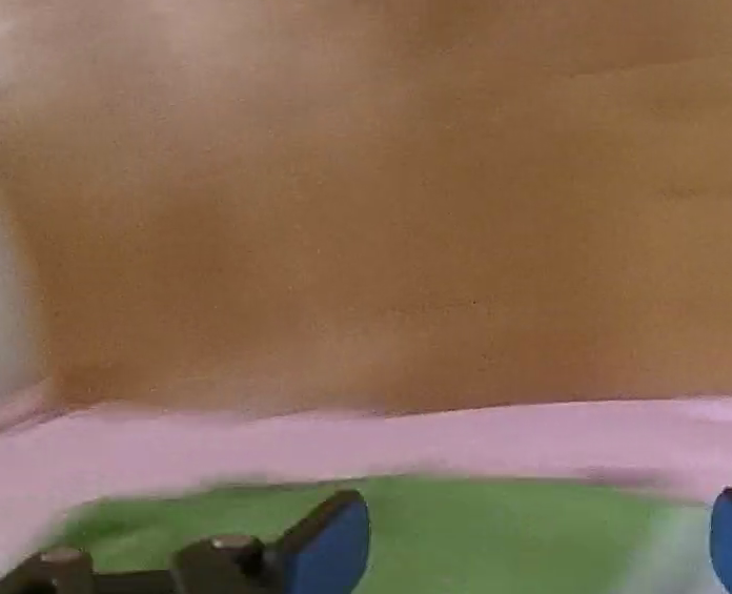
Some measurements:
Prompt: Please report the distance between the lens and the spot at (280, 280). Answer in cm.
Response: 61.5cm

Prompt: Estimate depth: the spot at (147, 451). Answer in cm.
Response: 61.9cm

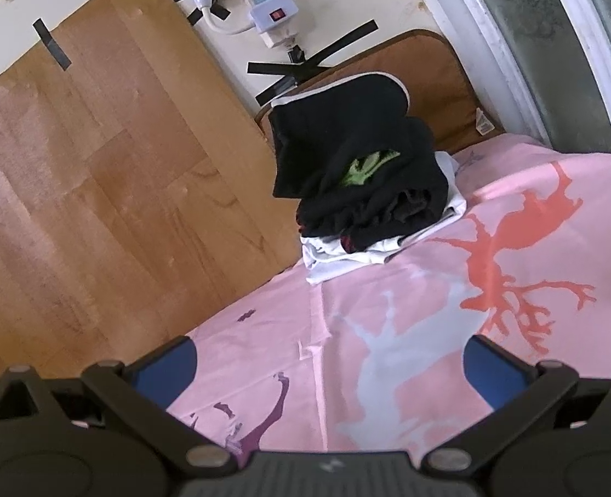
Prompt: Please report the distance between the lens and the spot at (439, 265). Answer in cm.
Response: 36.4cm

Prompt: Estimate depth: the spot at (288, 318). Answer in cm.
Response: 46.8cm

